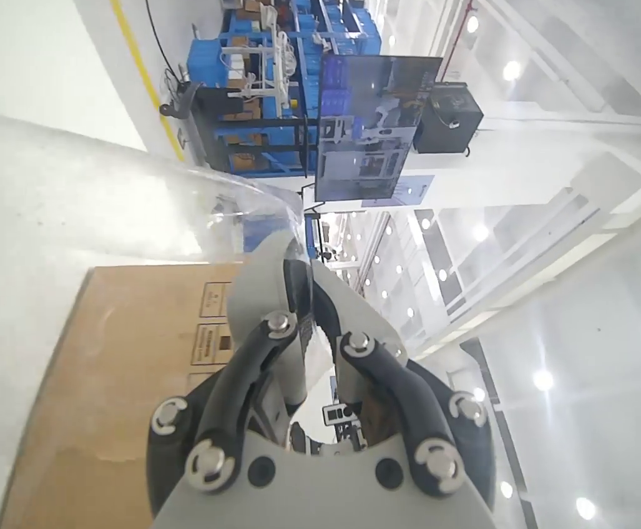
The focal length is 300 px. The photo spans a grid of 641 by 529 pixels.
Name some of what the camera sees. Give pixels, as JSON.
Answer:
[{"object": "clear tape", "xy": [132, 195]}]

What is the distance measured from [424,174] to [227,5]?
3.340m

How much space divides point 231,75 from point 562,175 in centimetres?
434.7

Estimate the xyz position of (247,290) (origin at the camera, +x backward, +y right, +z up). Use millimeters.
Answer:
(-110, -27, -9)

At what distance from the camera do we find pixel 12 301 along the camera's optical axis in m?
0.177

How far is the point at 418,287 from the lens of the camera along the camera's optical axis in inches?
239.22

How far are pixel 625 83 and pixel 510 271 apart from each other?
2811mm

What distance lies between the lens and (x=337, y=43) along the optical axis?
3711 millimetres

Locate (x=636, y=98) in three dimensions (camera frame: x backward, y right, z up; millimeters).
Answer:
(-2966, 3568, 1865)

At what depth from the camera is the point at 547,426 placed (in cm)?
421.4

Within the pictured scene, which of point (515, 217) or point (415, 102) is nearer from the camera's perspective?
point (415, 102)

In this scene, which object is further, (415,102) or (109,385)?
(415,102)

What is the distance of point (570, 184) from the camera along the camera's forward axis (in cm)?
391.3

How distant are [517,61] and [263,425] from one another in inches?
221.64

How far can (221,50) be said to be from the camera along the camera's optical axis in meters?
2.680

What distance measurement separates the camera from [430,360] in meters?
6.355

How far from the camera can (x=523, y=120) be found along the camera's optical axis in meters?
3.841

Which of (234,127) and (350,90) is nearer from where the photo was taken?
(350,90)
